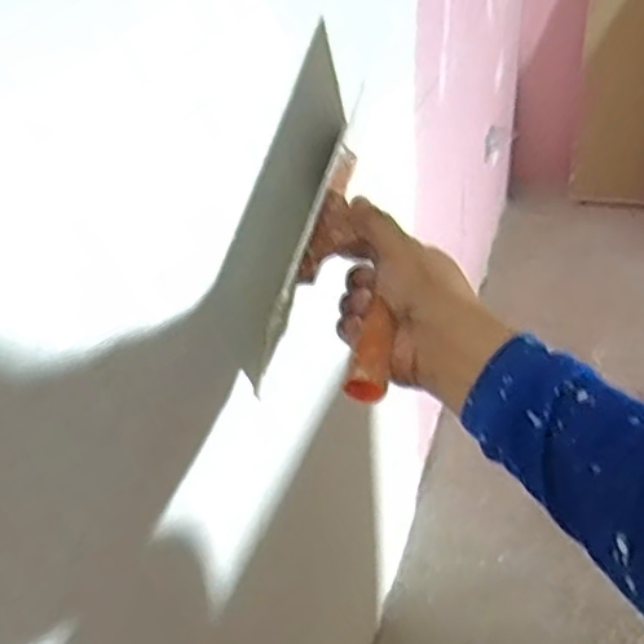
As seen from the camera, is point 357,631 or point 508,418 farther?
point 357,631

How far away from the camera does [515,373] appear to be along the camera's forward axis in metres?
0.41

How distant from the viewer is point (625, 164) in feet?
5.92

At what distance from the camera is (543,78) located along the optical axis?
1.88 meters

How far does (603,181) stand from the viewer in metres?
1.84

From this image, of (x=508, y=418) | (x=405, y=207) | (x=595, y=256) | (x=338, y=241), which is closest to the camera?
(x=508, y=418)

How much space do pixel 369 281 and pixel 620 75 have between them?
1.52m

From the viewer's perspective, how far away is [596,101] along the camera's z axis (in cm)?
180.9

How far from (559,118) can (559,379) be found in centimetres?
163.4

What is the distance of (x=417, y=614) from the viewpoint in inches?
37.54

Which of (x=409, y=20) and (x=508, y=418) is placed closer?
(x=508, y=418)

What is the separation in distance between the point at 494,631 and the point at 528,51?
1.46 meters

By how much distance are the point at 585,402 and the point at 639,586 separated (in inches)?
3.41

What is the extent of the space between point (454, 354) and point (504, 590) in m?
0.59

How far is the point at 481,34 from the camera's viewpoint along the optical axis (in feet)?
4.53

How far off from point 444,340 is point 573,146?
5.211 ft

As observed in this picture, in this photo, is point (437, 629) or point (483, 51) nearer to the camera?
point (437, 629)

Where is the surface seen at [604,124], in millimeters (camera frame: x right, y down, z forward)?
(663, -463, 1808)

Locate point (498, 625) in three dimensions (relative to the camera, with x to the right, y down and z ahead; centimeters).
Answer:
(20.5, 35.3, 89.9)

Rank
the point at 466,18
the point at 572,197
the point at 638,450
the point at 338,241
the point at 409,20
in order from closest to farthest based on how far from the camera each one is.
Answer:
1. the point at 638,450
2. the point at 338,241
3. the point at 409,20
4. the point at 466,18
5. the point at 572,197

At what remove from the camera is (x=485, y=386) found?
415 mm

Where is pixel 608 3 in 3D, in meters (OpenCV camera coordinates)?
(0.641, -0.714, 1.723)

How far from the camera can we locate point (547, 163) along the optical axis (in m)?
1.93
